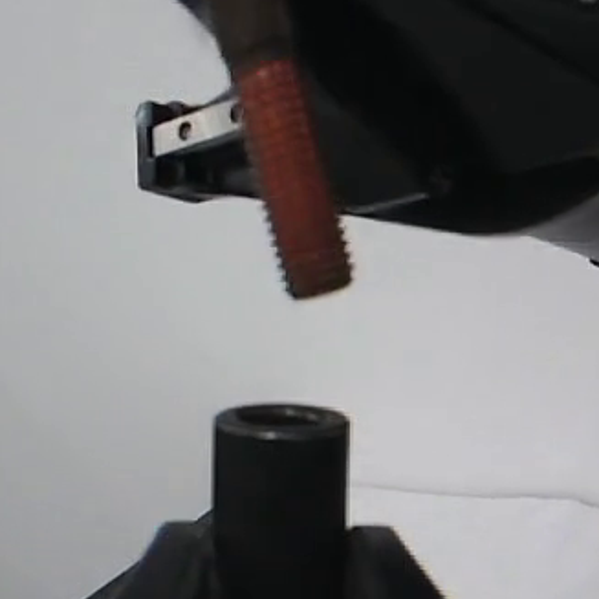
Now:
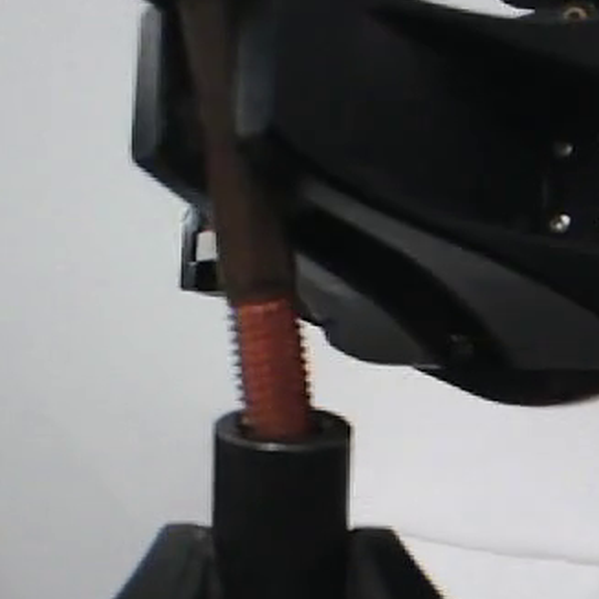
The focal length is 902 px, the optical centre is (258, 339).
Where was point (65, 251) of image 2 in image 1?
[17, 235]
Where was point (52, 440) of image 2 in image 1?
[22, 426]
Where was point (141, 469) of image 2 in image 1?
[114, 447]
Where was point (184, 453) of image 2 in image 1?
[155, 427]
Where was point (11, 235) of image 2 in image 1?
out of view
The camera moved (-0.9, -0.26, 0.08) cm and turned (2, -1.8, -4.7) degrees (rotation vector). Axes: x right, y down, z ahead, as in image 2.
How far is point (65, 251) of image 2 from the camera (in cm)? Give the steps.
Match in image 1: (17, 235)
Lens distortion: small
With the camera's turn undone = (17, 235) rotated by (-2, 1.8, 4.7) degrees = (56, 249)
Shift in x = 56 - 65 = -9 px, too small to triangulate
Depth by eye ≈ 102.7 cm
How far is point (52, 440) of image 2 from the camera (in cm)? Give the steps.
Match in image 1: (22, 426)
Lens distortion: small
With the camera's turn undone = (22, 426) rotated by (-2, 1.8, 4.7) degrees = (44, 439)
Shift in x = 44 - 52 = -8 px, too small to triangulate
Depth by eye ≈ 113.6 cm
